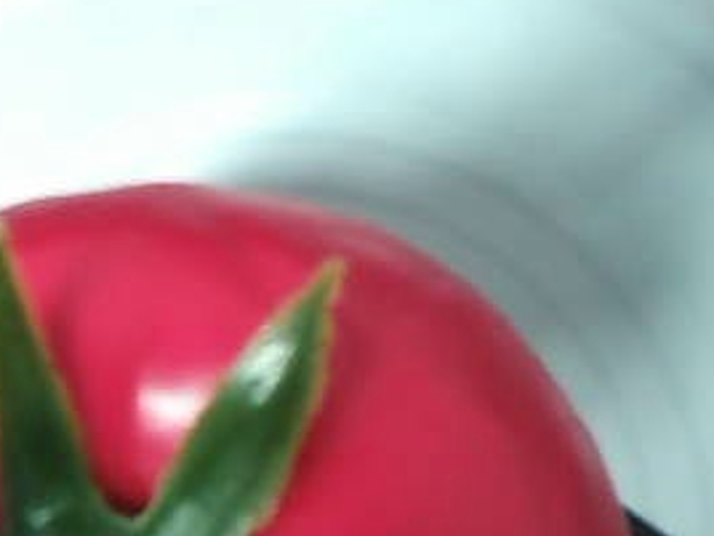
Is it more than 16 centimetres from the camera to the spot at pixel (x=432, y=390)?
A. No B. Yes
A
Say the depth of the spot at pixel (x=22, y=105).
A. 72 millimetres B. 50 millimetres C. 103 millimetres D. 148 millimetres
D
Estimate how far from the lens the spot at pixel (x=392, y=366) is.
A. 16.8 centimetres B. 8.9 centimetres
B
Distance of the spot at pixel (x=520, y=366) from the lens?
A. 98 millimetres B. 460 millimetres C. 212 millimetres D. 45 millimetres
A
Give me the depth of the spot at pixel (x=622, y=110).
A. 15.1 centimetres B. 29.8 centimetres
A
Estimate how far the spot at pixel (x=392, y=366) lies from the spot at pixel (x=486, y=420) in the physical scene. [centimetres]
0.8 centimetres.
